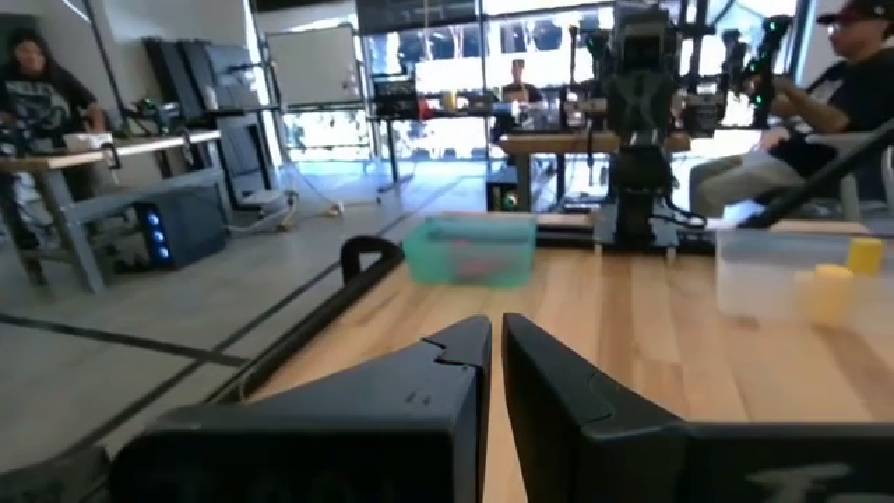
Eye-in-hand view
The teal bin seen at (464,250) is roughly 0.18 m across.
